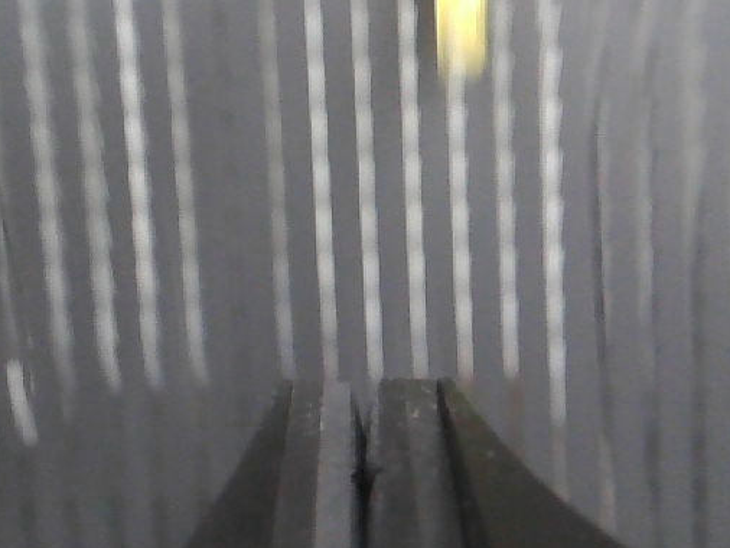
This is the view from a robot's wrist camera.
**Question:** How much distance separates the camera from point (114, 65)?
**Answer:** I'd estimate 25.9 cm.

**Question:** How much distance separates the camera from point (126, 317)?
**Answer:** I'd estimate 26.4 cm.

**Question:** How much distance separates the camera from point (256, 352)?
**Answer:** I'd estimate 26.4 cm.

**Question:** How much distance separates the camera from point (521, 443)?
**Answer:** I'd estimate 26.2 cm.

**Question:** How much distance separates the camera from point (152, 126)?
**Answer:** I'd estimate 26.0 cm.

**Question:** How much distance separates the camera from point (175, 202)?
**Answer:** I'd estimate 26.2 cm.

